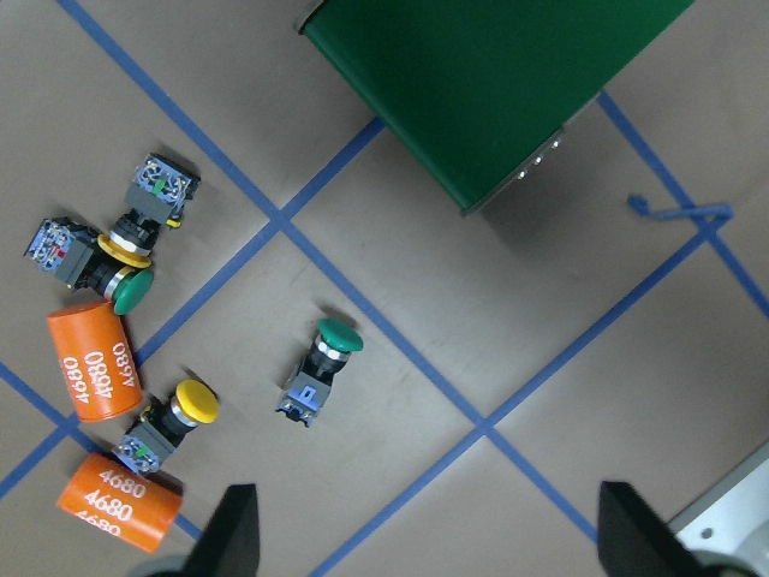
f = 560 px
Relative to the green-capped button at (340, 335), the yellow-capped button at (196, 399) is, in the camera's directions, 0.110 m to the left, 0.049 m down and 0.015 m forward.
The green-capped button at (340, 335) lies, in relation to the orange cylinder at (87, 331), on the right side of it in the image.
